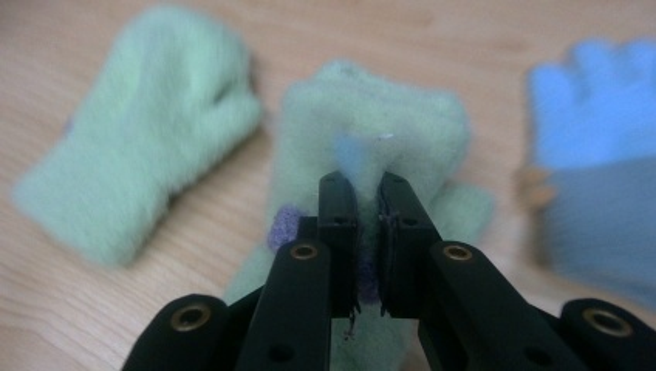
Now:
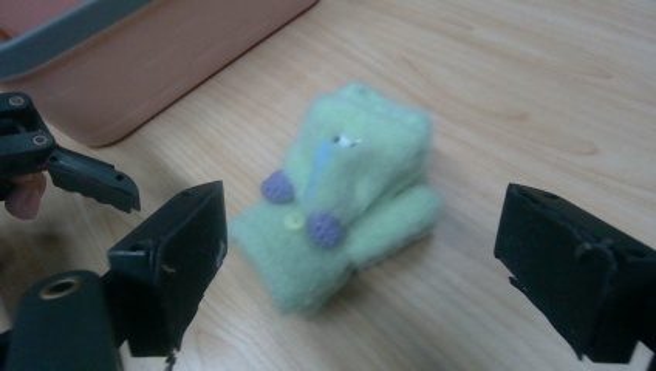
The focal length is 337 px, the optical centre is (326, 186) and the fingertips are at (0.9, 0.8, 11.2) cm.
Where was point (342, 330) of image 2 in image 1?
[171, 268]
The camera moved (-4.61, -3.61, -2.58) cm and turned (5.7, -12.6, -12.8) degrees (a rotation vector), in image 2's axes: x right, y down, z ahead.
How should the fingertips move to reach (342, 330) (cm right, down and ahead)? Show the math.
Match in image 1: (171, 268)
Lens distortion: small
With the camera's turn undone = (171, 268) rotated by (-5.7, 12.6, 12.8) degrees = (234, 270)
Shift in x = 234 - 342 = -108 px
Pixels from centre = 234 - 326 = -92 px
Depth = (focal length × move right - pixels from centre × move ahead) / shift = (337 × (-4.61) - (-92) × (-2.58)) / (-108) = (-1553.57 - 237.36) / (-108) = -1790.93 / (-108) = 16.6 cm
Right of the camera = (x - centre x) × depth / focal length = (342 - 326) × 16.6 / 337 = 0.8 cm
Down from the camera = (y - centre y) × depth / focal length = (330 - 186) × 16.6 / 337 = 7.1 cm
From the fingertips = (right, down, depth) - fingertips = (0.8, 7.1, 16.6) - (0.9, 0.8, 11.2) = (-0.1, 6.3, 5.4) cm
Between the fingers? no
